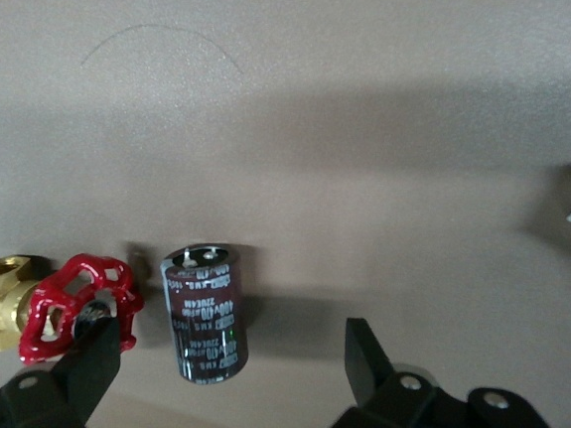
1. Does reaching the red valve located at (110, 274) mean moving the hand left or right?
left
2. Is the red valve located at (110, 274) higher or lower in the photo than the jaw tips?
higher
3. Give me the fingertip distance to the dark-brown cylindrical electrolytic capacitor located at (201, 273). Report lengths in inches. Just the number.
1.8
